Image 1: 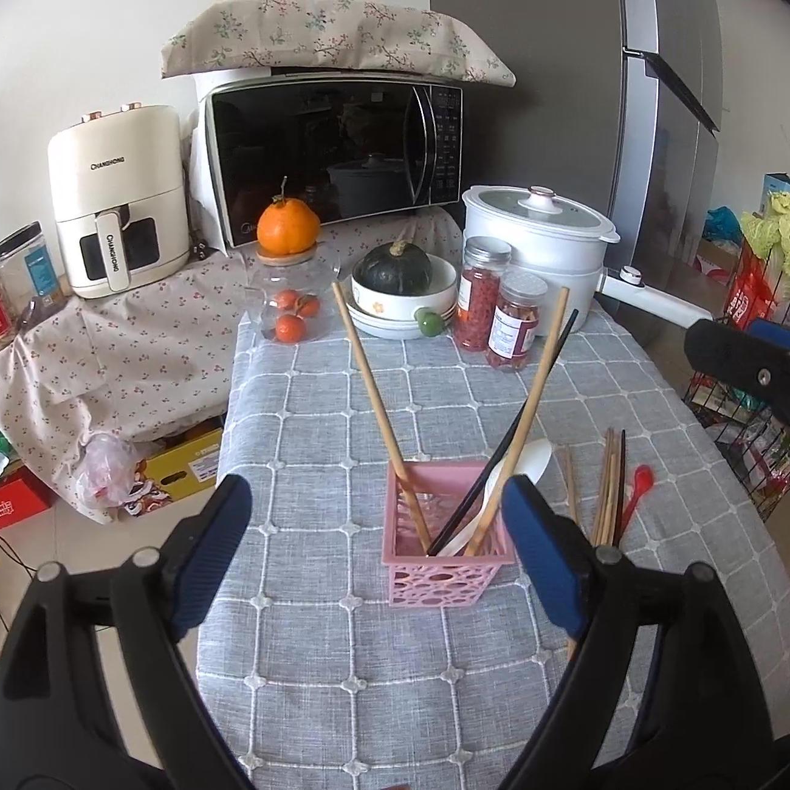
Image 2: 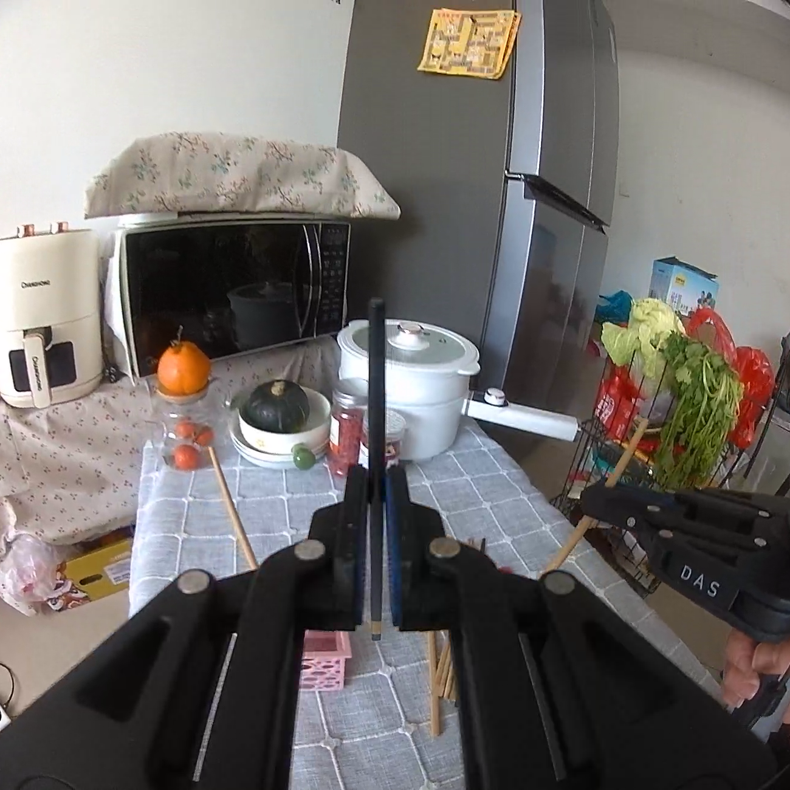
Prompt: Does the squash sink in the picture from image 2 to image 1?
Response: no

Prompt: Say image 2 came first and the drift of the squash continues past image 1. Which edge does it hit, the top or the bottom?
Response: the top

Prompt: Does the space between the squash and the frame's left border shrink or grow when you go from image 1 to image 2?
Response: shrink

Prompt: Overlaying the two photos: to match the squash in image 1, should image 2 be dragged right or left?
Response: right

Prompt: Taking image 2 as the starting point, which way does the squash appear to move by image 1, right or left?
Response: right

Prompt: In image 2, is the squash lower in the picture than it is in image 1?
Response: yes

